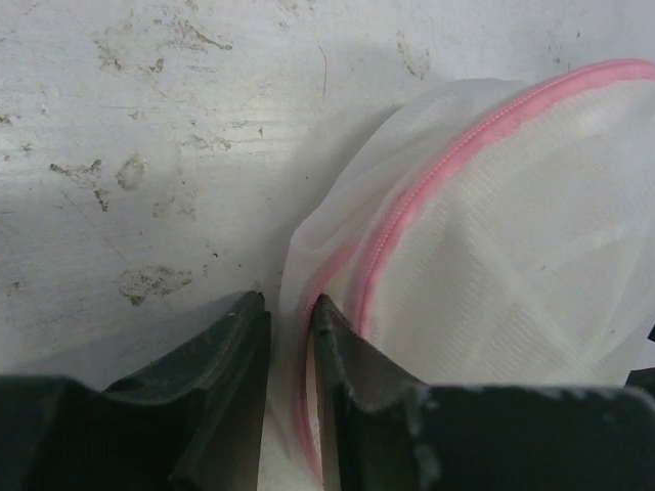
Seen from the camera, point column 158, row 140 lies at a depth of 5.0 inches.
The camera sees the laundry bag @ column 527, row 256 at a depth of 6.1 inches.
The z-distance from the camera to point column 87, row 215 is 4.5 inches.
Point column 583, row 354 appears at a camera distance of 6.7 inches.
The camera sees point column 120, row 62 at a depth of 4.7 inches.
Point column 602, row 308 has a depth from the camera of 6.7 inches.
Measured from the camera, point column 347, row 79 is 6.9 inches away.
